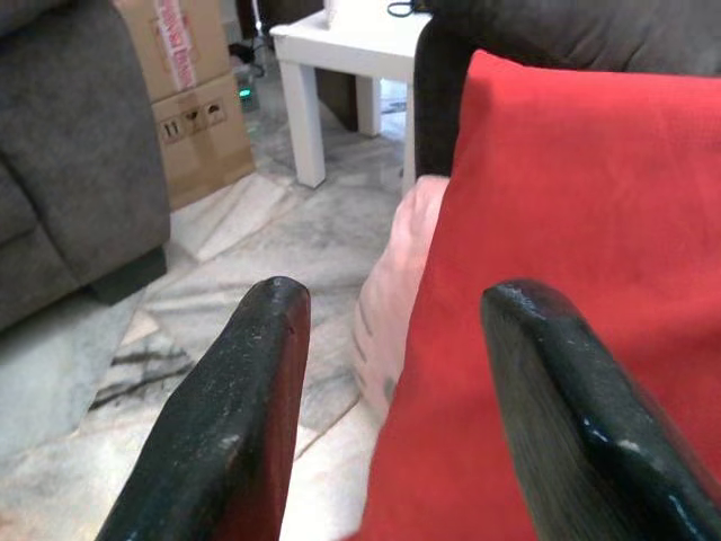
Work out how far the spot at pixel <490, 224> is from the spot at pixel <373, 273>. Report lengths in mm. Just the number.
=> 271
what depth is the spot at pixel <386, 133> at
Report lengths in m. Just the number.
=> 1.19
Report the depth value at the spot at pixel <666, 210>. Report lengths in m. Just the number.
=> 0.23
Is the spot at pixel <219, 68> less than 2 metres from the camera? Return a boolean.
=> True
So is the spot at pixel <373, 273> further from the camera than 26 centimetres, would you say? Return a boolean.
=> True
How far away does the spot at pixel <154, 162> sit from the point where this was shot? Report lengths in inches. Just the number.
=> 28
